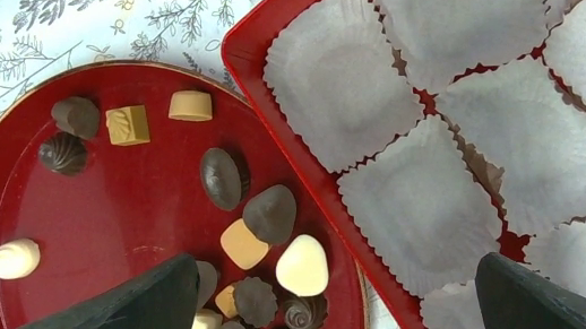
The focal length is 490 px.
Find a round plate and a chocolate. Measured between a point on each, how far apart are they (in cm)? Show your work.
Round plate: pixel (110, 219), depth ≈ 32.9 cm
Chocolate: pixel (269, 211), depth ≈ 27.6 cm
Offset in the image plane ≈ 11.6 cm
Depth offset = 32.9 - 27.6 = 5.3 cm
Total distance = √(offset in the image plane² + depth offset²) = √(11.6² + 5.3²) = 12.8 cm
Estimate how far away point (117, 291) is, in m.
0.110
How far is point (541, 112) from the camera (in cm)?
24.4
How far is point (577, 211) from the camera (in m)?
0.242
